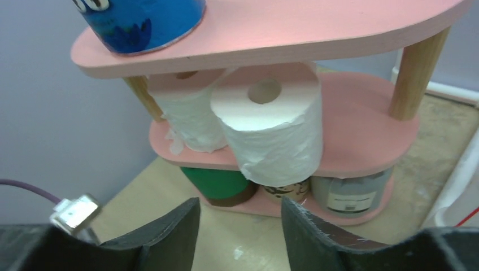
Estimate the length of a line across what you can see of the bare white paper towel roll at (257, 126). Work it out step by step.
Actual span ≈ 9.8 cm
Edges: (223, 129), (321, 122)
Apparent span = sqrt((321 - 223)^2 + (129 - 122)^2) = 98 px
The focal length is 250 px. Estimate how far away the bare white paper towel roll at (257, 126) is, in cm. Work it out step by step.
Distance = focal length * actual span / apparent span = 250 * 9.8 / 98 = 25.0 cm
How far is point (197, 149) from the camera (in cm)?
35.1
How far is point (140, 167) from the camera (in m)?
0.65
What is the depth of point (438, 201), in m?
0.39
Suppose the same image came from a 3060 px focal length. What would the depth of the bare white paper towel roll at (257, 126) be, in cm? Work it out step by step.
Distance = focal length * actual span / apparent span = 3060 * 9.8 / 98 = 306.0 cm
